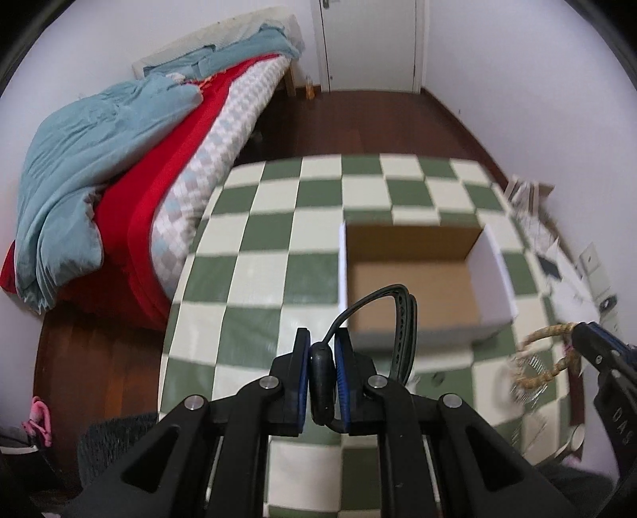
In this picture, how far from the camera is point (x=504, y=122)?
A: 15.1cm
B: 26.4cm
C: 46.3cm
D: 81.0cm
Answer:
D
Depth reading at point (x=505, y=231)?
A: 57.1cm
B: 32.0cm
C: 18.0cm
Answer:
B
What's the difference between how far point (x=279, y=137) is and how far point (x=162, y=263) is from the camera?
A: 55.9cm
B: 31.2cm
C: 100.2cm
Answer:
C
